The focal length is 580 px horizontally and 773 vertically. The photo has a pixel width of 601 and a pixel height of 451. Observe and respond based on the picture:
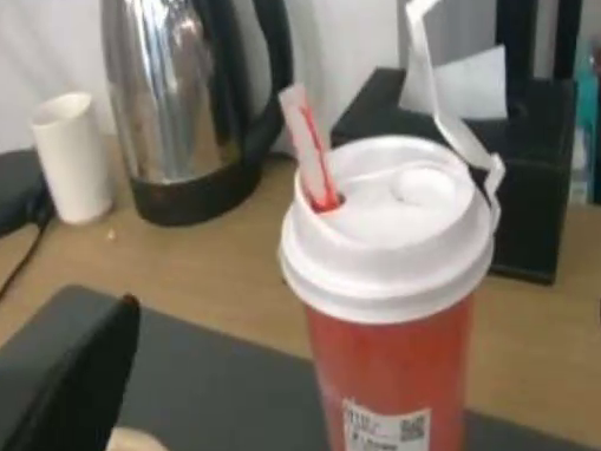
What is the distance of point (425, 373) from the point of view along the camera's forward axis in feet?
0.749

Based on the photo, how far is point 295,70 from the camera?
2.134 ft

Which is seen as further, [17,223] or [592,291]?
[17,223]

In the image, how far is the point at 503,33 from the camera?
0.625 meters

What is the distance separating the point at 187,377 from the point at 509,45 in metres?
0.434

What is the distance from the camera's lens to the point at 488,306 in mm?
477

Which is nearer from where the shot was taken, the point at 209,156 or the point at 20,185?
the point at 209,156

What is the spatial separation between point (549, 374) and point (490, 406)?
2.03 inches

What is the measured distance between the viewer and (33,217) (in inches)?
26.68

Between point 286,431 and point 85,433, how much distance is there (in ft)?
1.068

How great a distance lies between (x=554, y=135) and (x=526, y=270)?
3.50 inches

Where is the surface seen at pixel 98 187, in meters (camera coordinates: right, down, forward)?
(-0.223, -0.031, 0.643)

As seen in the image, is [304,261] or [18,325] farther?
[18,325]

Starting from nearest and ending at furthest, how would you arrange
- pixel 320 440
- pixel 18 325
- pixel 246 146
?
pixel 320 440 → pixel 18 325 → pixel 246 146

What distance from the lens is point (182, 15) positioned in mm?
555

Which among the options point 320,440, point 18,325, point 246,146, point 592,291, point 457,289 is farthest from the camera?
point 246,146

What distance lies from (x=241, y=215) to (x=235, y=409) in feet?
0.741

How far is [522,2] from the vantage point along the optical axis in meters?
0.603

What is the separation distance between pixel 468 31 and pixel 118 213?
1.484 feet

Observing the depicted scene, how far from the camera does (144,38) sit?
0.556 meters

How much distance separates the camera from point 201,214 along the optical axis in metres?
0.626

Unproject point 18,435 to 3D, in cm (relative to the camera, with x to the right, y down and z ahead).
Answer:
(-4.1, 2.3, 8.4)

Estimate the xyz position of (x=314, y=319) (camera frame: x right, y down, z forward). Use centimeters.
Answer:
(0.6, 2.9, 23.5)
